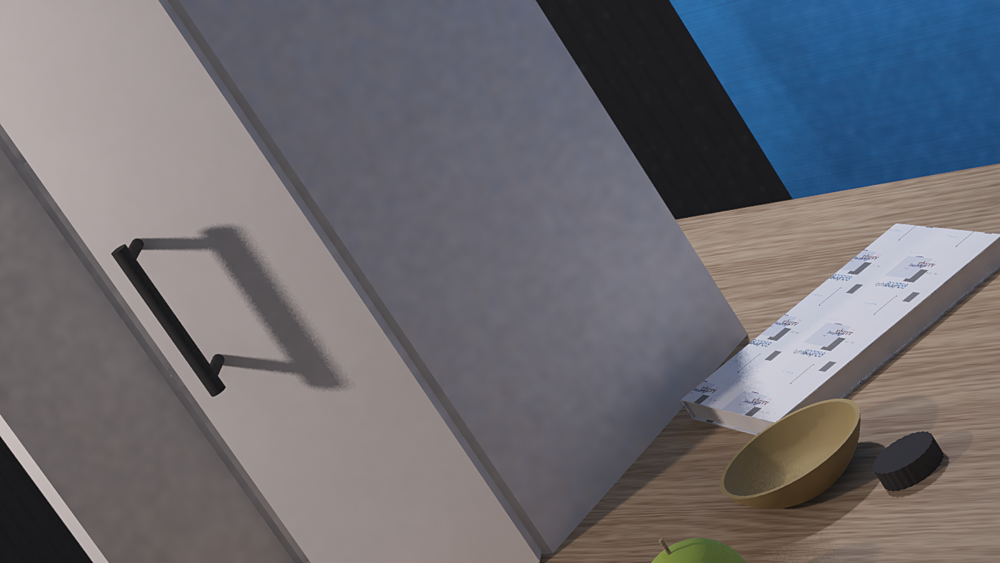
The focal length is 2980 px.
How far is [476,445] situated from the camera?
6.295ft

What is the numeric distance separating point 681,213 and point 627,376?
287.9cm

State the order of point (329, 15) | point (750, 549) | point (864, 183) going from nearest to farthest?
point (750, 549) → point (329, 15) → point (864, 183)

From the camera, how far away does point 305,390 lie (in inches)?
74.88

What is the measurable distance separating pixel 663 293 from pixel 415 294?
213mm

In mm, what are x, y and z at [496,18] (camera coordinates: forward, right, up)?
(1977, -2, 174)

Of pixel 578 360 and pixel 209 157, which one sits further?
pixel 578 360

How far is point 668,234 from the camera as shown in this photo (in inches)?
80.56

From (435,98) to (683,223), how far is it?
47.6 cm

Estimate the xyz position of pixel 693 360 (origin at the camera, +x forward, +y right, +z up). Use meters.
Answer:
(2.044, 0.133, -0.054)

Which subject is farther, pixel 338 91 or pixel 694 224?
pixel 694 224

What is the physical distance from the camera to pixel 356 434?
191.1 cm

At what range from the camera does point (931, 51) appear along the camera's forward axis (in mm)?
2368

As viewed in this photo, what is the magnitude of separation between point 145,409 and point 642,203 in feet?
1.232

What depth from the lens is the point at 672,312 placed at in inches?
80.24

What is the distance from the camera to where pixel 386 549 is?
1.941m

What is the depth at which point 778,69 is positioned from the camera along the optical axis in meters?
2.509

